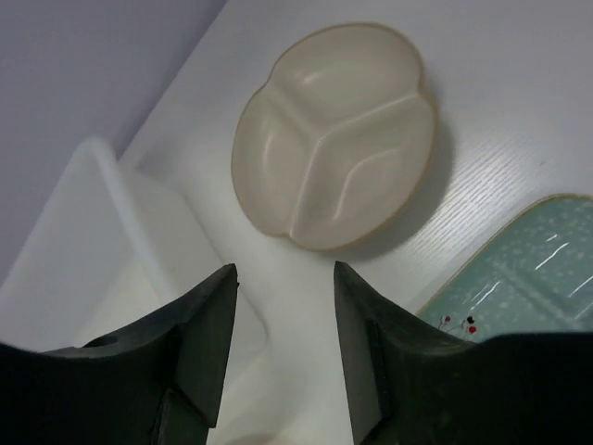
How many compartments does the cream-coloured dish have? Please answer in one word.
Three
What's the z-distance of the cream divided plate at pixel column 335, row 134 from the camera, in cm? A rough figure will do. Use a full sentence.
In camera coordinates, the cream divided plate at pixel column 335, row 134 has a depth of 34 centimeters.
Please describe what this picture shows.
The picture shows a cream divided dish on a white surface between a white container and a partly visible green item with a small red design, with two dark gripper fingers in the foreground.
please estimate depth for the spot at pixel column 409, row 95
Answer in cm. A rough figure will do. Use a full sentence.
From the viewpoint of this photo, the spot at pixel column 409, row 95 is 30 centimeters away.
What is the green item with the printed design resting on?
The green item is resting on a white surface.
